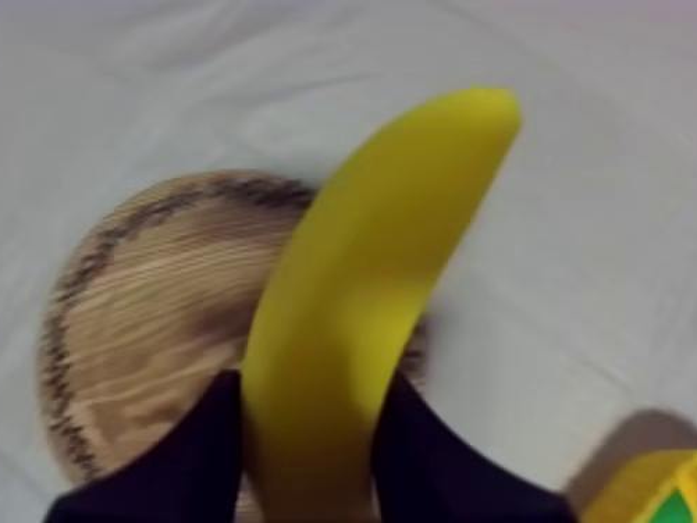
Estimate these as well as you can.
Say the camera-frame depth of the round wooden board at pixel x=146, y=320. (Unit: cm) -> 39.4 centimeters
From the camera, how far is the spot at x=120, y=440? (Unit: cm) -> 37.8 centimeters
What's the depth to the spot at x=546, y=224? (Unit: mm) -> 409 millimeters
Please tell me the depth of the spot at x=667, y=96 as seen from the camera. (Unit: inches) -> 16.9 inches
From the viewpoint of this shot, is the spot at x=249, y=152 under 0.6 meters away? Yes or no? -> yes
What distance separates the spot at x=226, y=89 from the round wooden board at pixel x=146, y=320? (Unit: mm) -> 197 millimeters
